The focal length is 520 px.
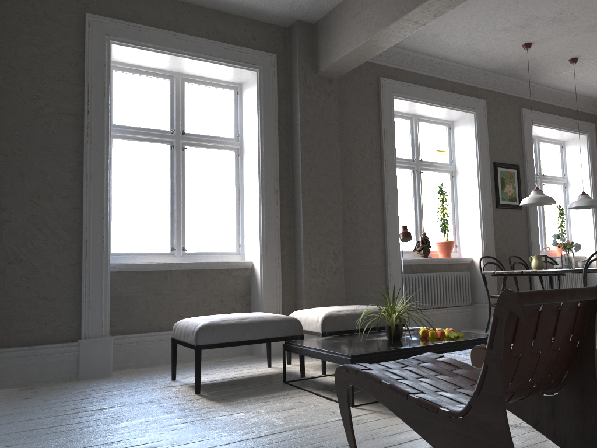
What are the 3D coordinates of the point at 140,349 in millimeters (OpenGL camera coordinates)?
(-1559, -1083, -4473)

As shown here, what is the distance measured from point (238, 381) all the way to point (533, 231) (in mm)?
4933

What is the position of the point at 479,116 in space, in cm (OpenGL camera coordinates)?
(207, 139, -673)

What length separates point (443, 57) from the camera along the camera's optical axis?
20.4 feet

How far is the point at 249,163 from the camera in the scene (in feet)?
17.0

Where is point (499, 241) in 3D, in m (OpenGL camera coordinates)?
(2.33, -0.23, -6.75)

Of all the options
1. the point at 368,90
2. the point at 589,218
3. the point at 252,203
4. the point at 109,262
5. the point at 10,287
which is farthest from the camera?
the point at 589,218

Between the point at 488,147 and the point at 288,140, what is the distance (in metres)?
3.01

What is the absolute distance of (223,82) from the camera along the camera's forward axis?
530 cm

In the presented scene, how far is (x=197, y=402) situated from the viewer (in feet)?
10.5

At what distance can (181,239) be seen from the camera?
492 centimetres

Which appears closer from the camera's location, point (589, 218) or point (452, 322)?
point (452, 322)

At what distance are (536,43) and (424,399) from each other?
5.31 meters

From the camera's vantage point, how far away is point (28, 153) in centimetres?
399

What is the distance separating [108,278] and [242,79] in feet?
7.87

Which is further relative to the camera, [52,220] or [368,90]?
[368,90]

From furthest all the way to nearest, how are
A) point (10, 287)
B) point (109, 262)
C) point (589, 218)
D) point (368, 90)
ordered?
point (589, 218) > point (368, 90) > point (109, 262) > point (10, 287)

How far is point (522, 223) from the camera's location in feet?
23.1

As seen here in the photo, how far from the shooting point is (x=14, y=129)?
3955mm

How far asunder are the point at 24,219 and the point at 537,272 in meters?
4.69

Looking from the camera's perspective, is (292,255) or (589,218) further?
(589,218)

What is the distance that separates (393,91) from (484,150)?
5.21 feet

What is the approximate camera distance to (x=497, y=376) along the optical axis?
1537 mm
